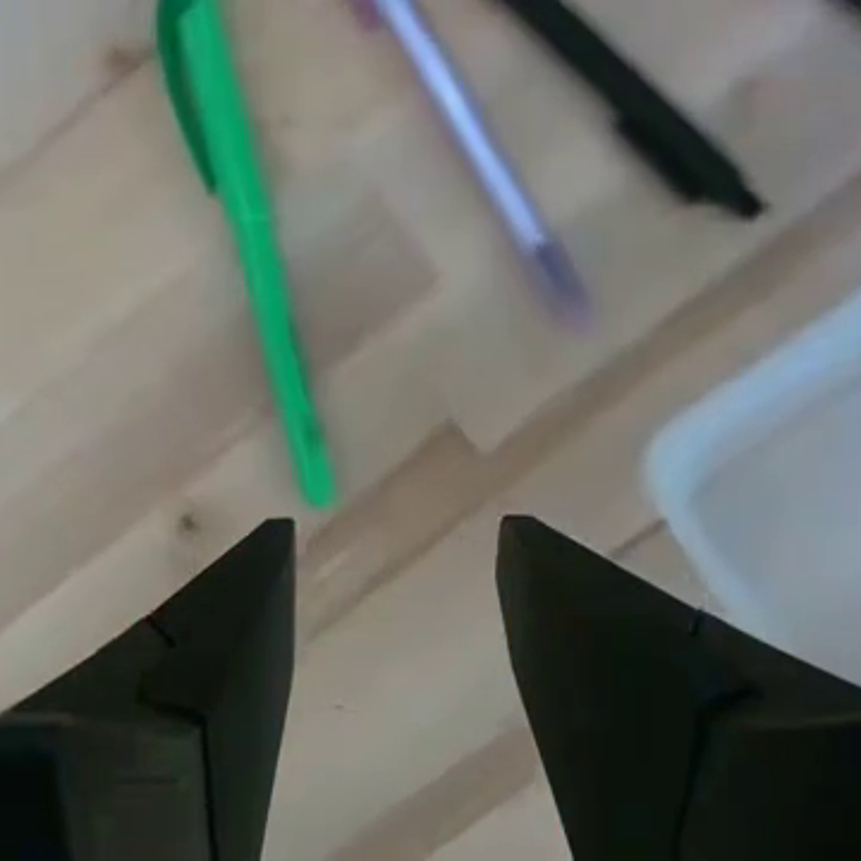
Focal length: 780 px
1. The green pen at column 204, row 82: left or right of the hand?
Left
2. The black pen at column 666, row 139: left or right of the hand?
Right
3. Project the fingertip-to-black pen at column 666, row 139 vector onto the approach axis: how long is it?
Approx. 10.6 cm
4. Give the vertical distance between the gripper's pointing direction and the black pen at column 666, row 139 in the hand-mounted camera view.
Up by 5.6 cm
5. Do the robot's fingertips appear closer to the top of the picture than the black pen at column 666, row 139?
No
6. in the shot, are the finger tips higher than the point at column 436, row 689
Yes
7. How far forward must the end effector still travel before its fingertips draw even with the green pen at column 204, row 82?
Approx. 11.0 cm
